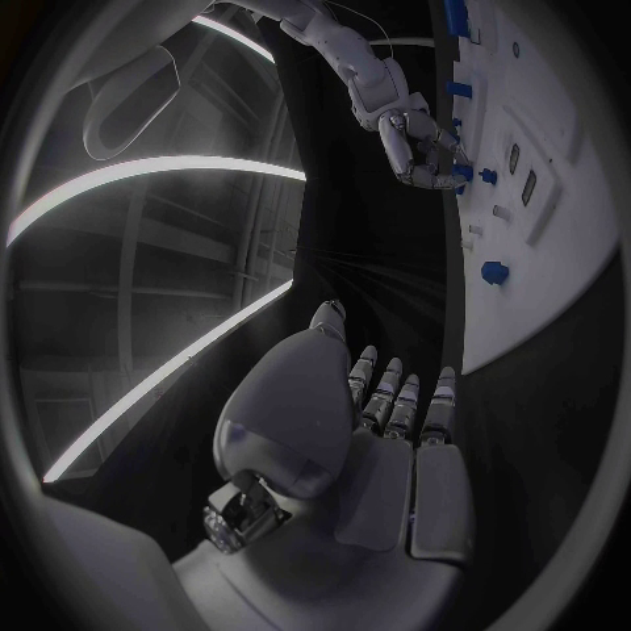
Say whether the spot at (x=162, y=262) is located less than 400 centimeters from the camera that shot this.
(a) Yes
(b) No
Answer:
a
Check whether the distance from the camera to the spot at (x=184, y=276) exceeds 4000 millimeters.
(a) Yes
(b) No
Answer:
b
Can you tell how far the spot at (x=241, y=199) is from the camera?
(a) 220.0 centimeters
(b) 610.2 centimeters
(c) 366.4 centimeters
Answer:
a
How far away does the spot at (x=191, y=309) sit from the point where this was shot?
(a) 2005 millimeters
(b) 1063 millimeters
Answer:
a
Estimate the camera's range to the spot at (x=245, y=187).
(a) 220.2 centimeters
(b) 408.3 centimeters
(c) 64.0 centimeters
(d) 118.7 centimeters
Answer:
a
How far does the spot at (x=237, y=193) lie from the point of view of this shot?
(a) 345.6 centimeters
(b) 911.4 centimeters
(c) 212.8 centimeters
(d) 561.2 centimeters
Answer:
c
